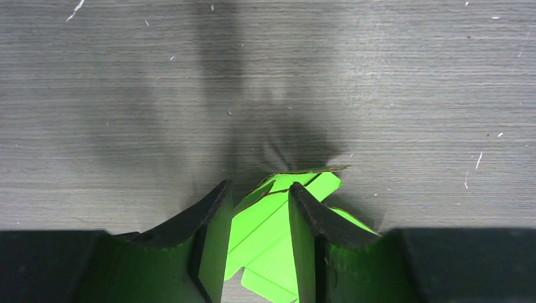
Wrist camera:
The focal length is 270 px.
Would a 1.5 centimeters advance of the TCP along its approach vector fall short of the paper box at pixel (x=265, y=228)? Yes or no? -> yes
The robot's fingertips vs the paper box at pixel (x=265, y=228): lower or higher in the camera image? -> higher
